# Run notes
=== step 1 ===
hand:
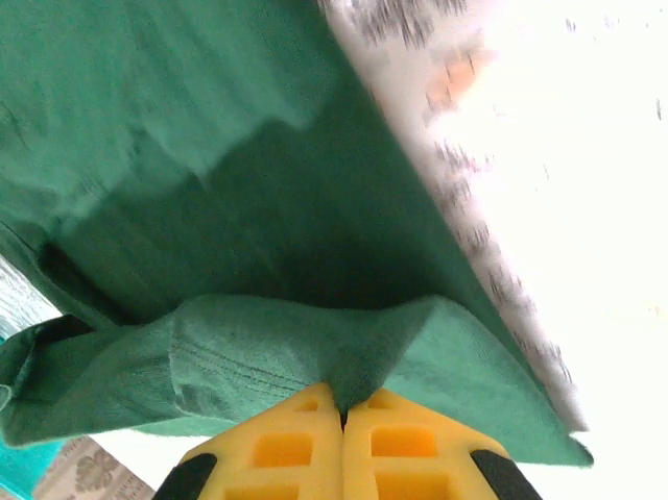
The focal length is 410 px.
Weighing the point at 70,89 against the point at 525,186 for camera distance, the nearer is the point at 525,186.
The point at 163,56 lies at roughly 14 cm from the camera.
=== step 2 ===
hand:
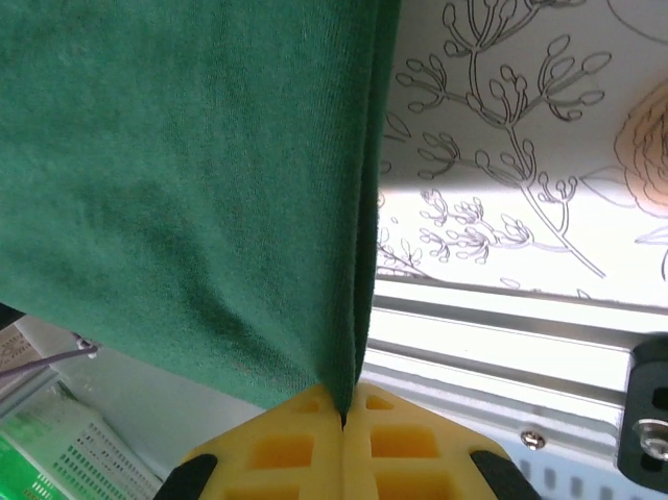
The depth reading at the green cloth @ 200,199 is 15 cm.
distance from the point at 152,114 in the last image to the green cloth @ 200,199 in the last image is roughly 4 cm
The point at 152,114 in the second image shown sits 15 cm from the camera.
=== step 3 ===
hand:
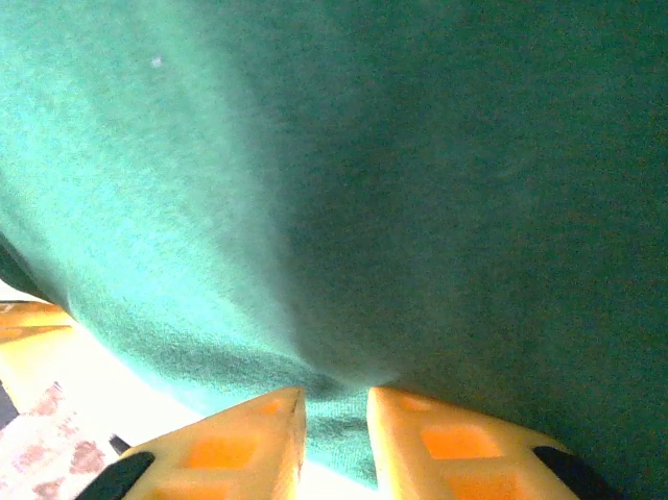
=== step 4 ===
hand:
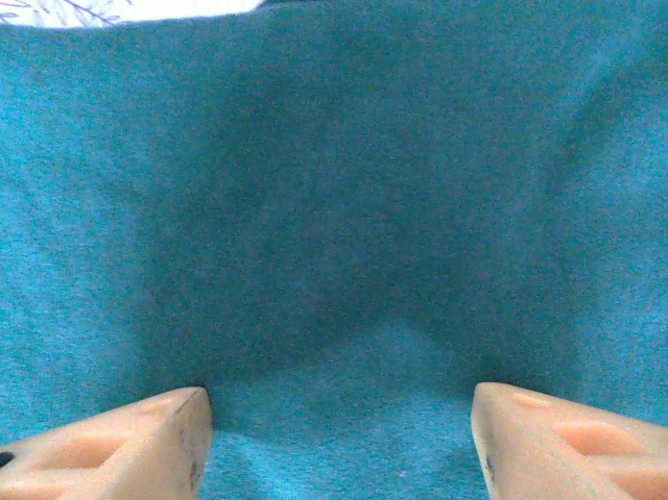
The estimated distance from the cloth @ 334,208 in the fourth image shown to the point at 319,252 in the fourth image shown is 1 cm.
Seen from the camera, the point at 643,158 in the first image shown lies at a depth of 10 cm.
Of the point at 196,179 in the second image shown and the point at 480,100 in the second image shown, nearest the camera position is the point at 480,100 in the second image shown.
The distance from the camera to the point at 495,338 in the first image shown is 14 cm.
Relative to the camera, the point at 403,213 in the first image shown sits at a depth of 13 cm.
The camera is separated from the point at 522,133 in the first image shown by 11 cm.
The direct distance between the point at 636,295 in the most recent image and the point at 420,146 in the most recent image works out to 6 cm.
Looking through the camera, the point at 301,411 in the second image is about 8 cm away.
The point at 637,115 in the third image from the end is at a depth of 10 cm.
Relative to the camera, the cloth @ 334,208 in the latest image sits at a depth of 9 cm.
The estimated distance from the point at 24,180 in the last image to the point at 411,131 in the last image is 9 cm.
